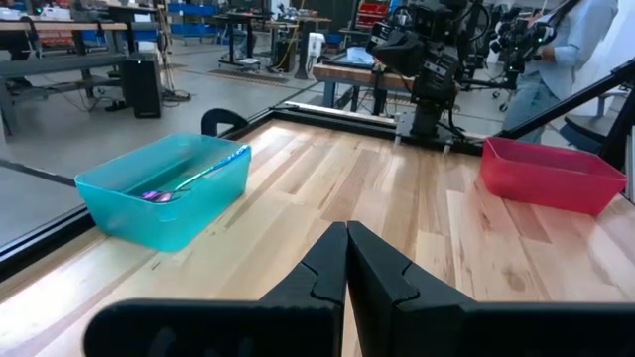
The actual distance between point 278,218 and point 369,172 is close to 22 cm.
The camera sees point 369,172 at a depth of 57 cm.
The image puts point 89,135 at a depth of 289 cm.
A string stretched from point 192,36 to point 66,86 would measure 267 cm.
